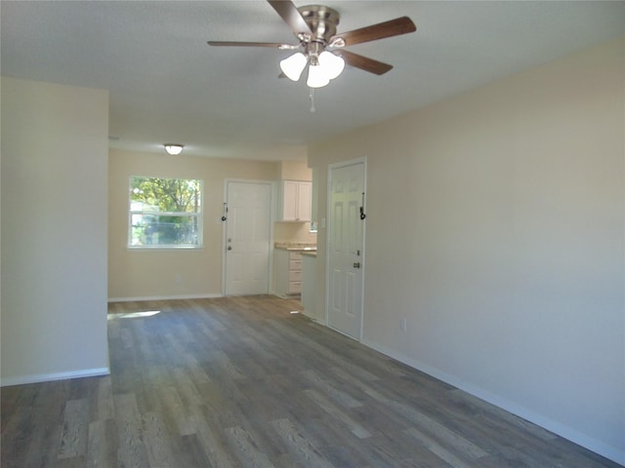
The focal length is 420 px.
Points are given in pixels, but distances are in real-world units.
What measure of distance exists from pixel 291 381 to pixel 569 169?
104 inches

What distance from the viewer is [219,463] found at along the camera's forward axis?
236cm

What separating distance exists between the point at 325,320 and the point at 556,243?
3.34 meters

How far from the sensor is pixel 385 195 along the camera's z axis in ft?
14.7

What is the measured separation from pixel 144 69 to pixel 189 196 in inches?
173

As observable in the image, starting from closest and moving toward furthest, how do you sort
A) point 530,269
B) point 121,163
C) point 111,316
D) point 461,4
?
point 461,4 < point 530,269 < point 111,316 < point 121,163

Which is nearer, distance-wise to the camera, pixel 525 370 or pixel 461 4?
pixel 461 4

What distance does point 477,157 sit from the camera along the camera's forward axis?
340cm

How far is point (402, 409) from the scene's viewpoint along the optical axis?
3.10 meters

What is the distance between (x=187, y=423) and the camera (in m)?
2.82

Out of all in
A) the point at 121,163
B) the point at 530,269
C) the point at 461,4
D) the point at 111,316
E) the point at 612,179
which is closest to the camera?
the point at 461,4

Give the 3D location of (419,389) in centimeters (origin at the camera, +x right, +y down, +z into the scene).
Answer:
(89, 129, 349)

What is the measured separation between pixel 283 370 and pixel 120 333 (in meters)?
2.24

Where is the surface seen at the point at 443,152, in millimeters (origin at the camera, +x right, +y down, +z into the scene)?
(1163, -722, 3729)

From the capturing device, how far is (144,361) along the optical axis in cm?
403

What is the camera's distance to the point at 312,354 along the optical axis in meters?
4.35

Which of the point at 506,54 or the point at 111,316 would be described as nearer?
the point at 506,54

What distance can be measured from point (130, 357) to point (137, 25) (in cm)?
306

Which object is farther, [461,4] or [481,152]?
[481,152]

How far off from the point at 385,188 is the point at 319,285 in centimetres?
189

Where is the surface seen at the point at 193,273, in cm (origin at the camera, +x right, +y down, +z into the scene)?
(-207, 69, 734)

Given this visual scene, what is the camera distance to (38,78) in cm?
336

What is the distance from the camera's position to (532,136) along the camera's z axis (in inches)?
116
